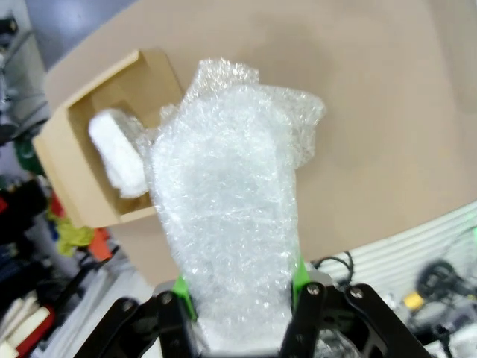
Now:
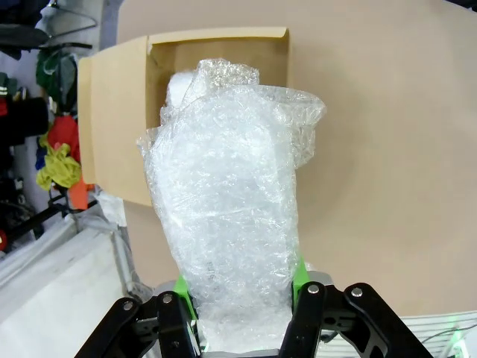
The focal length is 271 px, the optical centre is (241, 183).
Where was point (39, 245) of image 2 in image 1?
[85, 305]
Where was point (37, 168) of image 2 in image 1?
[54, 240]
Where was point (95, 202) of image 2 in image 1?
[117, 247]
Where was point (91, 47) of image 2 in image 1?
hidden
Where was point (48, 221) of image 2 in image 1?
[84, 281]
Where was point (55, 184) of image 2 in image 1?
[77, 247]
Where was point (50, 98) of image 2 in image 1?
[39, 176]
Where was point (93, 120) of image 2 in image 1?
[61, 178]
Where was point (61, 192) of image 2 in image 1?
[85, 252]
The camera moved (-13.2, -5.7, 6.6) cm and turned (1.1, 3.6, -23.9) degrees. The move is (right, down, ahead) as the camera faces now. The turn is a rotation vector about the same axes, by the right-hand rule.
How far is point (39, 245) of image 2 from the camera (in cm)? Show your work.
Match in image 1: (85, 305)
Lens distortion: too large to triangulate
Depth ≈ 138.0 cm
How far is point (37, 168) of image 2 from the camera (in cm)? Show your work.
Match in image 1: (54, 240)
Lens distortion: too large to triangulate
Depth ≈ 135.2 cm
